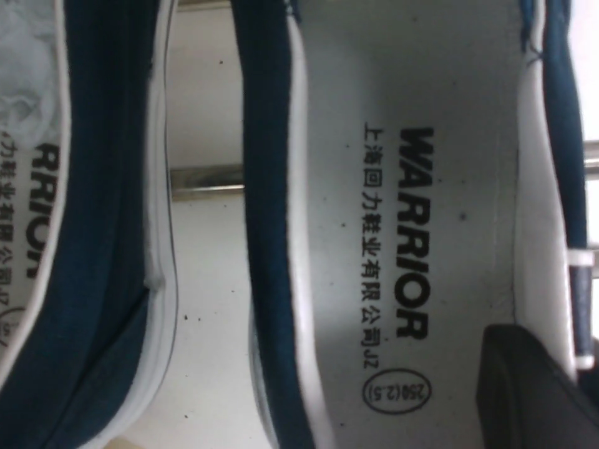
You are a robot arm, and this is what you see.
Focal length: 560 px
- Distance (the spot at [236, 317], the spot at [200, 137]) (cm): 7.8
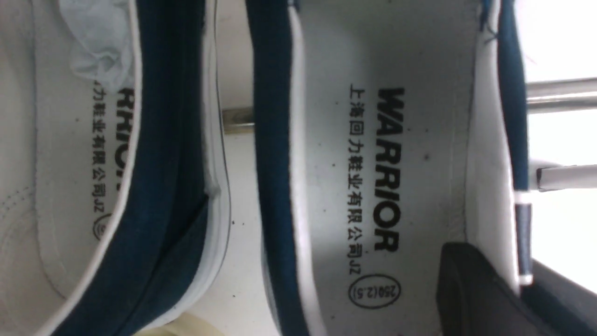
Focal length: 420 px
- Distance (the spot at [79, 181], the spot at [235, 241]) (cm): 10.7
